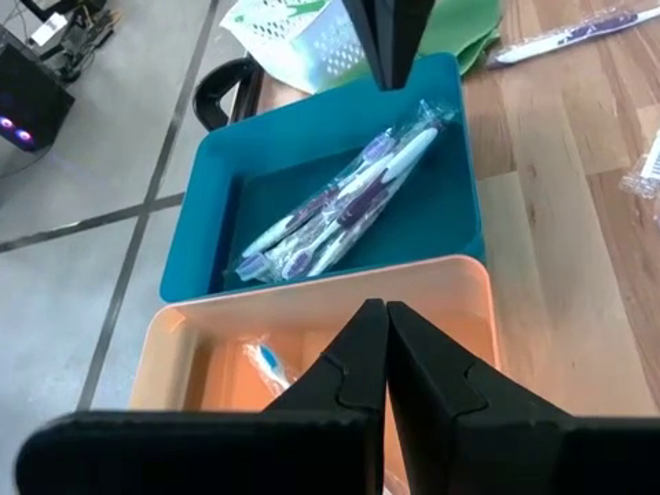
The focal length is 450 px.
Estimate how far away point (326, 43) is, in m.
0.45
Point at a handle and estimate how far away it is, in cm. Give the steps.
Location: (220, 81)
Endpoints: (202, 123), (237, 59)
Span in pixels = sqrt((237 - 202)^2 + (123 - 59)^2) = 73 px
Physical span: about 9.1 cm
Depth = focal length * physical span / span in pixels = 450 * 9.1 / 73 = 56.1 cm
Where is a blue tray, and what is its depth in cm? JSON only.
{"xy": [268, 158], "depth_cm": 45.7}
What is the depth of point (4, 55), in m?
2.99
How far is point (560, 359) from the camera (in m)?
0.27
